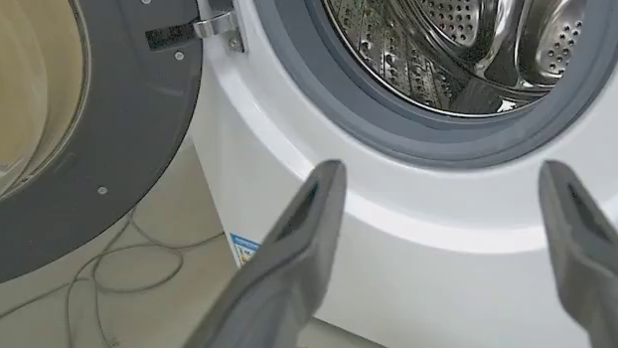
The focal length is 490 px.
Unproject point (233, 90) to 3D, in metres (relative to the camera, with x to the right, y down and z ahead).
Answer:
(-0.077, -0.089, 0.552)

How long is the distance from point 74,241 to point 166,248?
0.423 meters

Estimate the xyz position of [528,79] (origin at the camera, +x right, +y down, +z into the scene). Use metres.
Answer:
(0.339, -0.149, 0.709)

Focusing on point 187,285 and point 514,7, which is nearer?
point 514,7

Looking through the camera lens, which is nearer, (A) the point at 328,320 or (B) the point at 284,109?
(B) the point at 284,109

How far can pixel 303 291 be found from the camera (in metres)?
0.090

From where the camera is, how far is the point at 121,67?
1.583 feet

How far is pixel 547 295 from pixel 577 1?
419 millimetres

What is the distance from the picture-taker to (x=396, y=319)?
0.580 meters

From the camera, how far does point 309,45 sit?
0.499 metres

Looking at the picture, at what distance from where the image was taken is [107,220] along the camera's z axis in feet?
1.826

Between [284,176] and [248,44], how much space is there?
14.5 centimetres

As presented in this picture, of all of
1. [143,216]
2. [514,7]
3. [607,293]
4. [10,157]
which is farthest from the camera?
[143,216]

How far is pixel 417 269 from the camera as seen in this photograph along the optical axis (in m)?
0.508

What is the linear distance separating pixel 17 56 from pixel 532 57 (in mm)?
619

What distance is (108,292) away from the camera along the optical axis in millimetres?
898

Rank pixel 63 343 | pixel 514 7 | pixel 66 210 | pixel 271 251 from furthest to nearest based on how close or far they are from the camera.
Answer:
1. pixel 63 343
2. pixel 514 7
3. pixel 66 210
4. pixel 271 251

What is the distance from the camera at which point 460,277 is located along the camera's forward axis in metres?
0.473

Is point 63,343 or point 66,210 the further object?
point 63,343

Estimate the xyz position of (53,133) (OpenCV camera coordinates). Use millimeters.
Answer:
(-215, -36, 482)

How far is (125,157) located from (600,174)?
437 millimetres

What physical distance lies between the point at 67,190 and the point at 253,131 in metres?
0.177

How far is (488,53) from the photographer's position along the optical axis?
2.411ft
